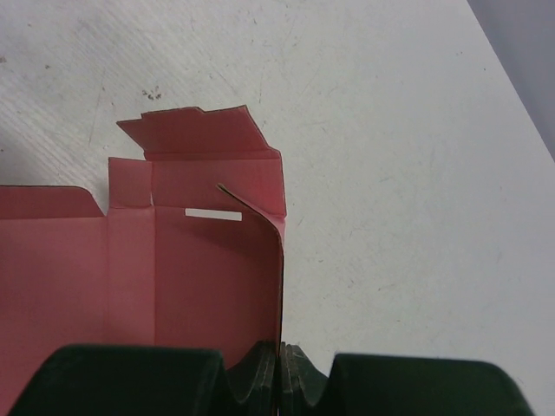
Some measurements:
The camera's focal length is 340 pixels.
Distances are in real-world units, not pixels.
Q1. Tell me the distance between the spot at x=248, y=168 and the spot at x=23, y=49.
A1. 5.0 in

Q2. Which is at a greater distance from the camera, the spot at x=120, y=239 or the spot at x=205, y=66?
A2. The spot at x=205, y=66

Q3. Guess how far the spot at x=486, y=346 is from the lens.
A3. 15.7 in

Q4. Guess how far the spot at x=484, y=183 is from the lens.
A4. 16.3 in

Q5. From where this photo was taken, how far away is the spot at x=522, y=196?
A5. 18.5 in

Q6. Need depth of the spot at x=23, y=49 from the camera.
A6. 6.7 in

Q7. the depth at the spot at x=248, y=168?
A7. 7.1 in

